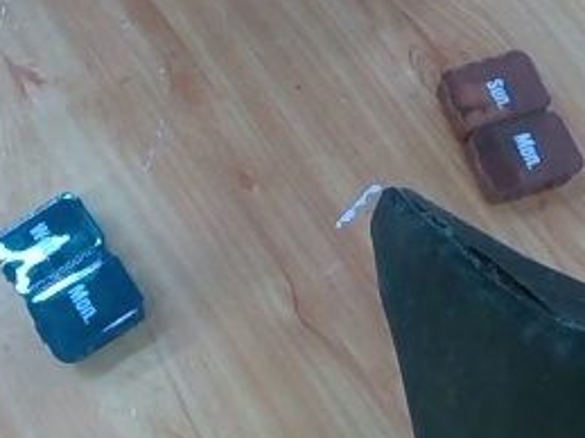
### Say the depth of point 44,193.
36.9 centimetres

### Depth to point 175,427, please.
34.7 centimetres

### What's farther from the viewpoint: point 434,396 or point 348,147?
point 348,147

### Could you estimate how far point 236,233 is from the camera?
37.1 centimetres

